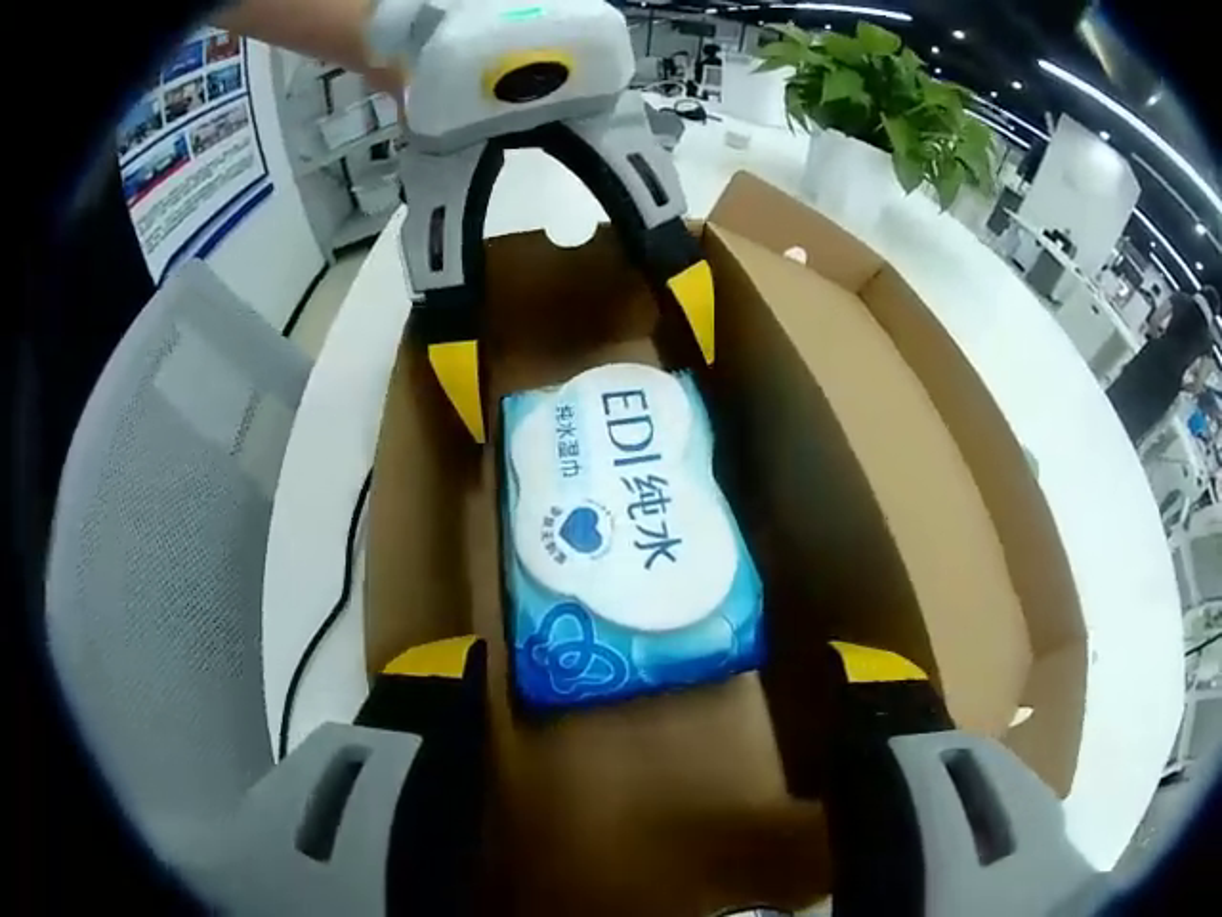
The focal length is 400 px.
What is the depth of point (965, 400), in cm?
19.3
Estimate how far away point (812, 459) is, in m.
0.140
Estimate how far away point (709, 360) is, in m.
0.177
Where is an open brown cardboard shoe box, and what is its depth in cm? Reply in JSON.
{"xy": [898, 459], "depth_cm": 13.4}
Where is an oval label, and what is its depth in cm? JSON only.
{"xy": [625, 545], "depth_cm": 12.8}
